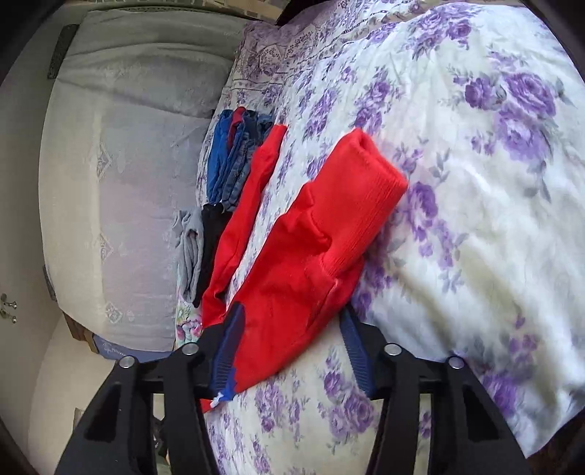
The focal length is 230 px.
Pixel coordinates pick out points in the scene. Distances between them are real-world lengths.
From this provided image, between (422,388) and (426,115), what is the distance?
4.51 inches

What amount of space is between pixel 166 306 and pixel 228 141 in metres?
1.105

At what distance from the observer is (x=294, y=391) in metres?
0.148

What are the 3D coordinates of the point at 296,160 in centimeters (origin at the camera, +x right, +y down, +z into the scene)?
(0.2, -9.9, 23.7)

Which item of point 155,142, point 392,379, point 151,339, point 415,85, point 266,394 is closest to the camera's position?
point 392,379

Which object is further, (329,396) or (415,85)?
(329,396)

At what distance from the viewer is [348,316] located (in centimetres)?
10.2

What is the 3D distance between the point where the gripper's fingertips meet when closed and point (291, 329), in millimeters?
35

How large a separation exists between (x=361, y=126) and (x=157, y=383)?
0.177 meters

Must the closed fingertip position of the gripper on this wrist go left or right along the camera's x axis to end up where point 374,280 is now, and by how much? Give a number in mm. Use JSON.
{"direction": "right", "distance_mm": 38}

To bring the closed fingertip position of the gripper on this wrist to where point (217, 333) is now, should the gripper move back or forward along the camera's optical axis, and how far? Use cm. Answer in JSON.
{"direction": "back", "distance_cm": 3.9}

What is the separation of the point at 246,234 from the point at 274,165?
12.8 cm

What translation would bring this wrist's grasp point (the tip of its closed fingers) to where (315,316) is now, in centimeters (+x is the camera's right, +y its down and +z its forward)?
(1.1, 0.1, -1.0)

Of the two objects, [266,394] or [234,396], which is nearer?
[266,394]

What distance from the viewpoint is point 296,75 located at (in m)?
0.369

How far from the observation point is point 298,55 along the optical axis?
15.84 inches

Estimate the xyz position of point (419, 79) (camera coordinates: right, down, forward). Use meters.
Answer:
(0.067, -0.091, 0.080)

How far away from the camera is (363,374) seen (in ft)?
0.237

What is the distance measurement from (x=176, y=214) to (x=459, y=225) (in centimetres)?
103.8

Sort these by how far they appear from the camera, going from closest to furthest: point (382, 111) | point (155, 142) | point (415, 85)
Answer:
1. point (415, 85)
2. point (382, 111)
3. point (155, 142)

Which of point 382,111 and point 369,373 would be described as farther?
point 382,111

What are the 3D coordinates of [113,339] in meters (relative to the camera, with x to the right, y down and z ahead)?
(-1.267, 0.637, 1.094)

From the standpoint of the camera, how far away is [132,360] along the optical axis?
0.061 meters

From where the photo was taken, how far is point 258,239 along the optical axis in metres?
0.328

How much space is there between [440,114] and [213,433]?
0.646 meters

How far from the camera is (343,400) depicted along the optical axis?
0.102 meters

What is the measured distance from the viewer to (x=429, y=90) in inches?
2.95
